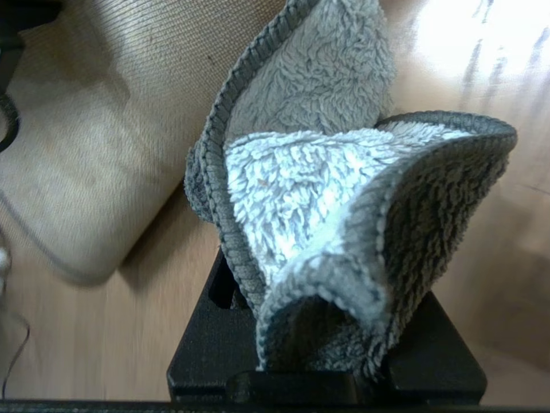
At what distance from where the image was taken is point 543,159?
0.20m

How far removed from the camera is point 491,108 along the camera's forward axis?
8.40 inches

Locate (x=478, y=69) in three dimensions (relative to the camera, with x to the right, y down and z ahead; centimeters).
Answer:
(11.7, -7.9, 21.3)

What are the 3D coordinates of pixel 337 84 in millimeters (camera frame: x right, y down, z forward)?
(20, -38, 116)

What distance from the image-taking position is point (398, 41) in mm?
235

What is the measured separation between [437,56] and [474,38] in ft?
0.07

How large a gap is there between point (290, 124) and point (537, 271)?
0.619 feet

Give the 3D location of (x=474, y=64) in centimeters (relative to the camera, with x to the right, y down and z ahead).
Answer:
(11.5, -8.2, 21.3)

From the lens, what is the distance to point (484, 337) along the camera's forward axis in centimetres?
23.5

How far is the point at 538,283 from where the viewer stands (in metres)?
0.21

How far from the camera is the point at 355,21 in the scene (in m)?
0.12

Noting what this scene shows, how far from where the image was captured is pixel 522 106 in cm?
20.4

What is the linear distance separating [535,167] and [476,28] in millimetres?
85

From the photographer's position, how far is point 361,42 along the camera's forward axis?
11.7cm

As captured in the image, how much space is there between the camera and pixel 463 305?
0.24 meters

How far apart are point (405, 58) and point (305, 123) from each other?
6.21 inches
